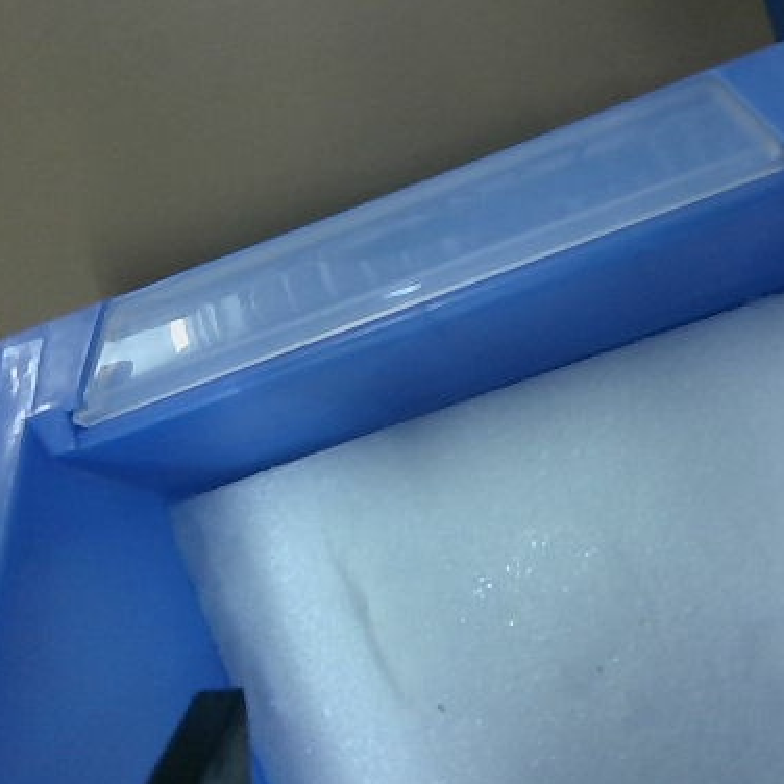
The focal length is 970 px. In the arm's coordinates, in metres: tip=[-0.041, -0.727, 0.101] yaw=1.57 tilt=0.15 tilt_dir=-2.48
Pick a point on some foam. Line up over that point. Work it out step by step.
Foam: at (553, 618)
Spot straight below the gripper: (542, 597)
Gap right in the image ~ 0.002 m
Gap up in the image ~ -0.005 m
Image right, in the arm's axes = (cos(yaw), sin(yaw)) = (cos(1.57), sin(1.57)) = (0.001, 1.000)
Image up, in the arm's axes = (-sin(yaw), cos(yaw)) = (-1.000, 0.001)
Move = gap right * image right + gap up * image up = 0.002 * (0.001, 1.000) + (-0.005) * (-1.000, 0.001) = (0.005, 0.002) m
Goal = tip + move = (-0.041, -0.727) + (0.005, 0.002) = (-0.036, -0.725) m
Distance to move = sqrt(0.005**2 + 0.002**2) = 0.005 m
Already lined up (within 0.02 m)? 0.005 < 0.02, so yes
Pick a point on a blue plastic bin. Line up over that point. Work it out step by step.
Blue plastic bin: at (76, 651)
Spot straight below the gripper: (542, 597)
Gap right in the image ~ -0.094 m
Gap up in the image ~ 0.001 m
Image right, in the arm's axes = (cos(yaw), sin(yaw)) = (cos(1.57), sin(1.57)) = (0.001, 1.000)
Image up, in the arm's axes = (-sin(yaw), cos(yaw)) = (-1.000, 0.001)
Move = gap right * image right + gap up * image up = -0.094 * (0.001, 1.000) + 0.001 * (-1.000, 0.001) = (-0.001, -0.094) m
Goal = tip + move = (-0.041, -0.727) + (-0.001, -0.094) = (-0.042, -0.821) m
Distance to move = sqrt((-0.001)**2 + (-0.094)**2) = 0.094 m
Already lined up (within 0.02 m)? 0.094 >= 0.02, so no
